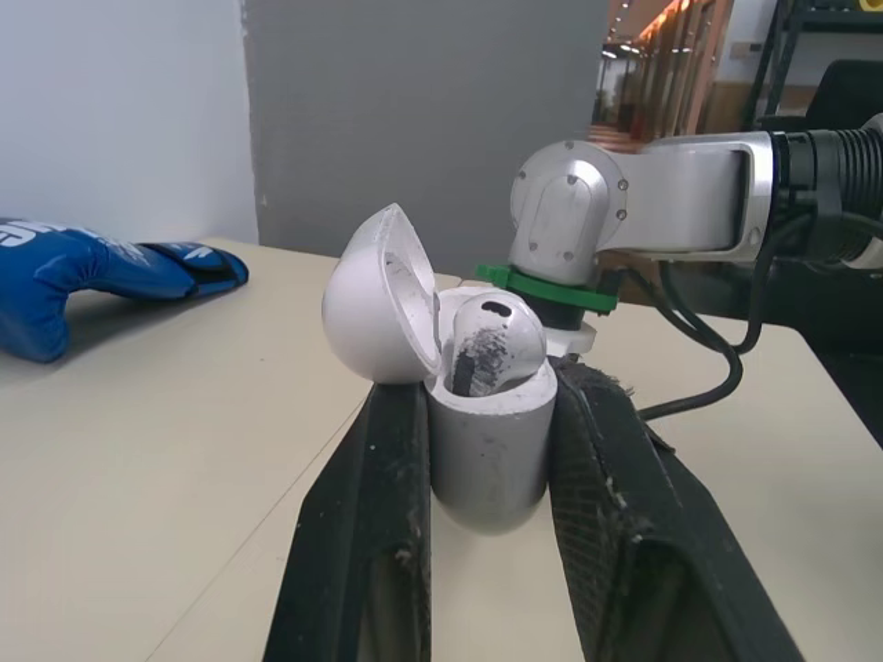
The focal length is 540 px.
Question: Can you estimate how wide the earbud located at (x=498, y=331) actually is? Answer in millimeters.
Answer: 14 millimeters

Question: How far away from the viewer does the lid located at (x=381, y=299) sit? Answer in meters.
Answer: 0.073 meters

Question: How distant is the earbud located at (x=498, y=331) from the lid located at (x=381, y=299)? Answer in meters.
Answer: 0.020 meters

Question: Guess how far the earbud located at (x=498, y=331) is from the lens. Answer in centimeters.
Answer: 8.2 centimeters

